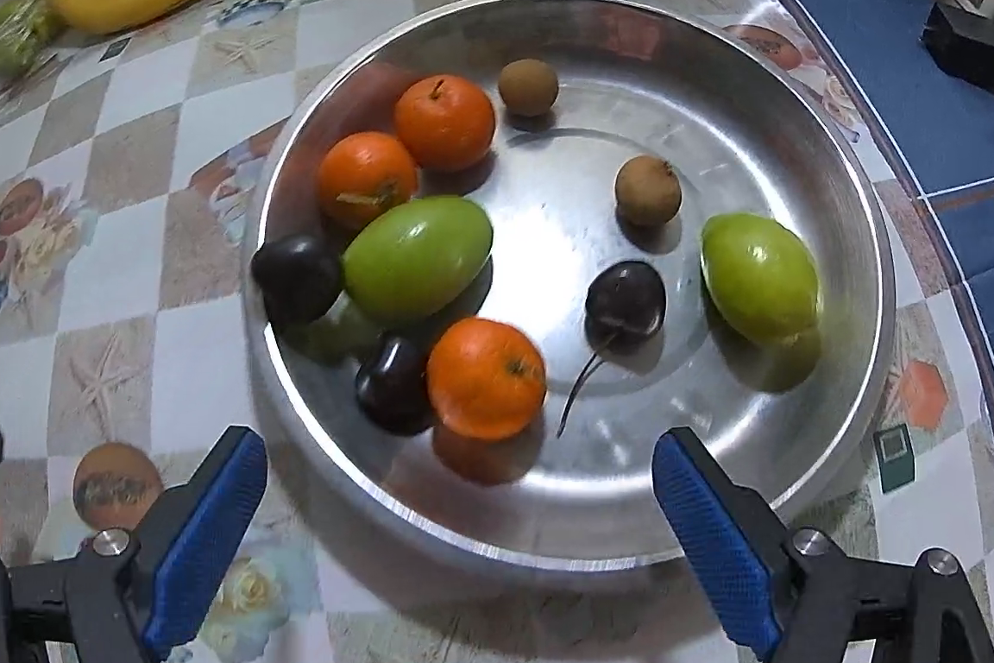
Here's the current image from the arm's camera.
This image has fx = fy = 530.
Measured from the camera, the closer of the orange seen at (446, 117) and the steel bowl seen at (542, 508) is the steel bowl.
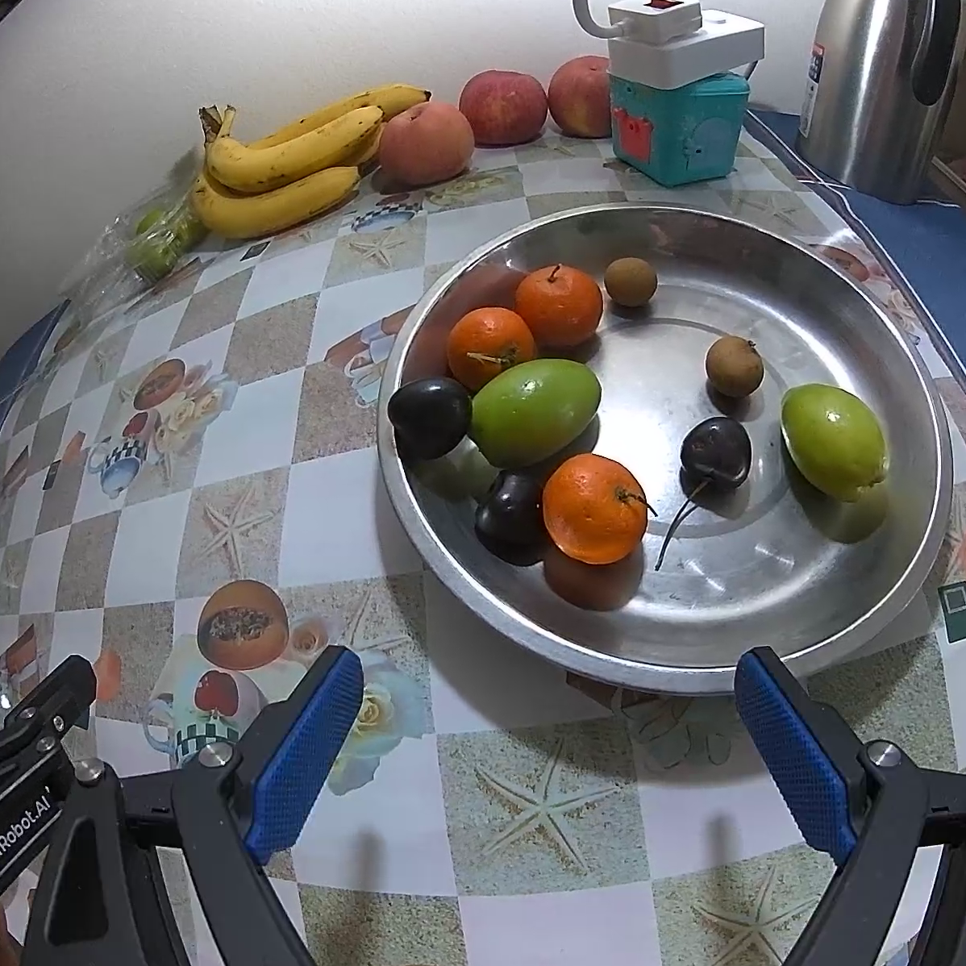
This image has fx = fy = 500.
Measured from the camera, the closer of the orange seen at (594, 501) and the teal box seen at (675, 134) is the orange.
